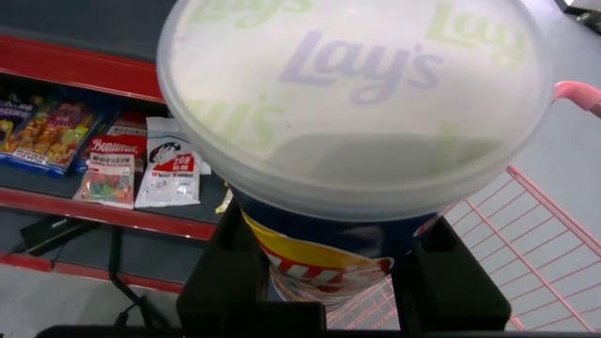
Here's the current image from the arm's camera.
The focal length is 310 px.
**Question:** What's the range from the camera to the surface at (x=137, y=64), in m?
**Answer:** 0.327

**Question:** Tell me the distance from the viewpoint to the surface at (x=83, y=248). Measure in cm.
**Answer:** 101.4

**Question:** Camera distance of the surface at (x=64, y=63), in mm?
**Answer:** 332

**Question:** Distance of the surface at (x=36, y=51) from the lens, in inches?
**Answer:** 12.9

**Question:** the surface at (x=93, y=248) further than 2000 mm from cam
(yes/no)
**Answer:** no

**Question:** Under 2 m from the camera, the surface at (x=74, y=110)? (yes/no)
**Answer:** yes

